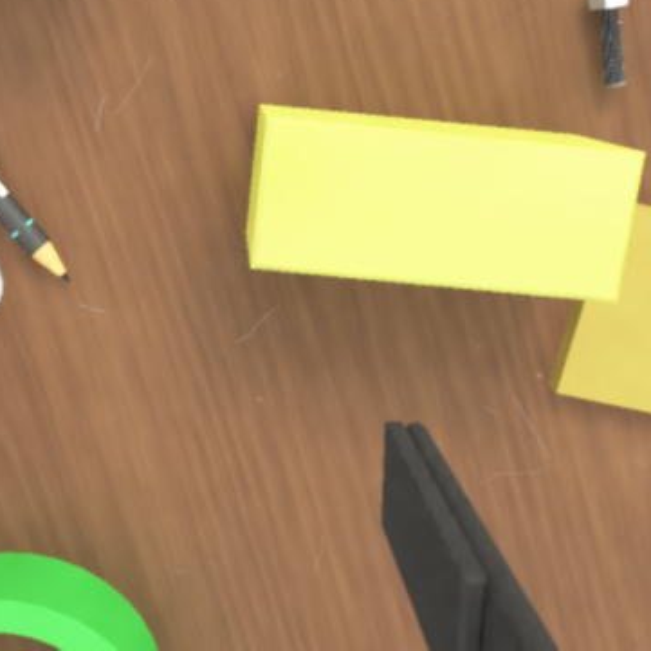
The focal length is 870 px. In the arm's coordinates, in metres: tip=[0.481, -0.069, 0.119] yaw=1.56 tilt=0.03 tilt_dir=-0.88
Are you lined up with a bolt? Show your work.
Bolt: at (612, 26)
Where the gripper would land: (182, 230)
Error right in the image ≈ 0.118 m
Error up in the image ≈ 0.059 m
Image right, in the arm's axes = (cos(yaw), sin(yaw)) = (cos(1.56), sin(1.56)) = (0.011, 1.000)
Image up, in the arm's axes = (-sin(yaw), cos(yaw)) = (-1.000, 0.011)
Move = error right × image right + error up × image up = 0.118 × (0.011, 1.000) + 0.059 × (-1.000, 0.011) = (-0.058, 0.119) m
Target = tip + move = (0.481, -0.069) + (-0.058, 0.119) = (0.423, 0.050) m
Distance to move = √((-0.058)² + 0.119²) = 0.132 m
Lined up (within 0.02 m)? 0.132 ≥ 0.02, so no
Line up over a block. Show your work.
Block: at (440, 204)
Where the gripper would land: (182, 230)
Error right in the image ≈ 0.064 m
Error up in the image ≈ 0.017 m
Image right, in the arm's axes = (cos(yaw), sin(yaw)) = (cos(1.56), sin(1.56)) = (0.011, 1.000)
Image up, in the arm's axes = (-sin(yaw), cos(yaw)) = (-1.000, 0.011)
Move = error right × image right + error up × image up = 0.064 × (0.011, 1.000) + 0.017 × (-1.000, 0.011) = (-0.016, 0.064) m
Target = tip + move = (0.481, -0.069) + (-0.016, 0.064) = (0.465, -0.005) m
Distance to move = √((-0.016)² + 0.064²) = 0.066 m
Lined up to begin with (within 0.02 m)? 0.066 ≥ 0.02, so no
